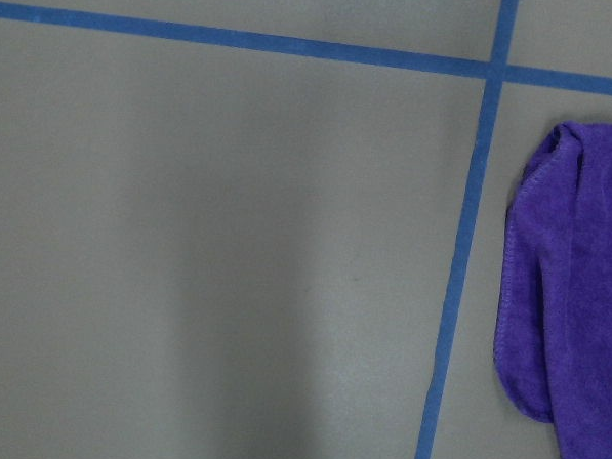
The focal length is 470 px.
1. how far apart the point at (13, 42) and the point at (150, 289)
(Unit: inches) No need to be exact.
7
2. Taking depth into account, what's the distance between the point at (214, 303) and the point at (425, 46), in inches? No need to be exact.
8
3. What is the depth value of the point at (103, 81), in inches? No need to be exact.
12
4. What is the depth value of the point at (191, 211), in inches? No need to be exact.
12
5. what is distance of the point at (214, 303) to the camera
(Unit: inches) No need to be exact.
12
6. What depth does the camera see the point at (150, 289) at, in inches? No need to be exact.
12
7. How far is the point at (13, 42) from where the picture was taken, in inches? No need to be exact.
12
8. What's the range from the camera to the point at (168, 160), in inches? No need to be exact.
12
